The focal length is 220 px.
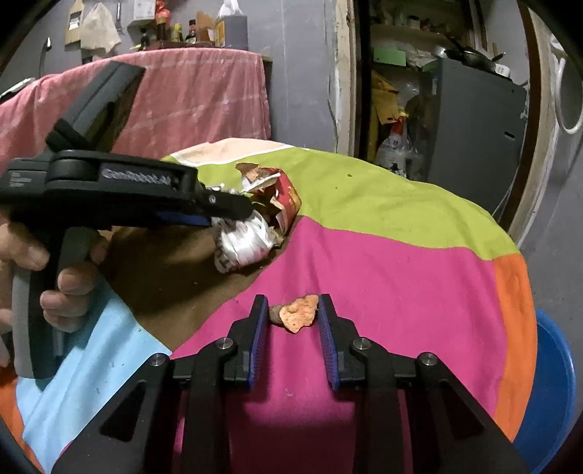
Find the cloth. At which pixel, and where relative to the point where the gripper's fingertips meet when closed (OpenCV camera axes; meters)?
(382, 261), offset (0.061, -0.024, 0.012)

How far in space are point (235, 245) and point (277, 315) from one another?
54 mm

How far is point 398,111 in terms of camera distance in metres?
1.212

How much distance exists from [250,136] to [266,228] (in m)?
0.488

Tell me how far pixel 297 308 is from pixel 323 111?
0.654 metres

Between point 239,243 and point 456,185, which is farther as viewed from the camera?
point 456,185

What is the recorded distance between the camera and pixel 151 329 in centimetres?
10.5

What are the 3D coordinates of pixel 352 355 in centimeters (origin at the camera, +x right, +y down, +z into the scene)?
(2.3, 4.2, 7.4)

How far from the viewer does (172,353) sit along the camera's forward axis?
0.094m

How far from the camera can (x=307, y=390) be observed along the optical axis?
0.276 ft

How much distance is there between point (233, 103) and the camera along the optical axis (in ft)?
1.476

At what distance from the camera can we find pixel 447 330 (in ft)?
0.305

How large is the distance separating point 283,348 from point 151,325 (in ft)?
0.257

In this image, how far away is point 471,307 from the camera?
0.097 metres

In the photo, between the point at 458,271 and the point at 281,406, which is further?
the point at 458,271

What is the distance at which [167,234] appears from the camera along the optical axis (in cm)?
17.7

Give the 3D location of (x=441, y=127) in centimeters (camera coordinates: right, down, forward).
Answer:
(64.5, -49.1, 69.6)

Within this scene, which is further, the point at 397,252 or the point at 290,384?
the point at 397,252
